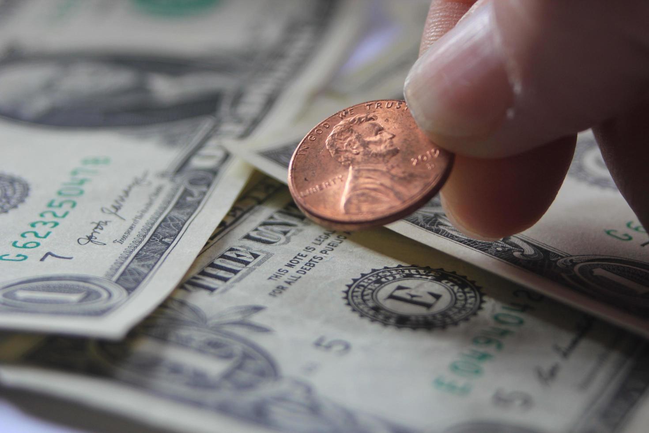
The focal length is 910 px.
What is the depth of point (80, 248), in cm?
11.8
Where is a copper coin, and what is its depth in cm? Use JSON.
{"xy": [366, 167], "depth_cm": 10.4}
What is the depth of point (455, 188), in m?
0.113
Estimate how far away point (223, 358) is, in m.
0.100
